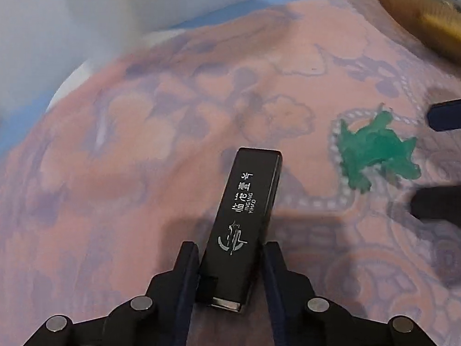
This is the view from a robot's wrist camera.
Work out whether the pink patterned cloth or the black lighter is the more distant one.
Answer: pink patterned cloth
is the black lighter thinner than 1 cm across
Write 1 for yes and 0 for no.
Answer: 0
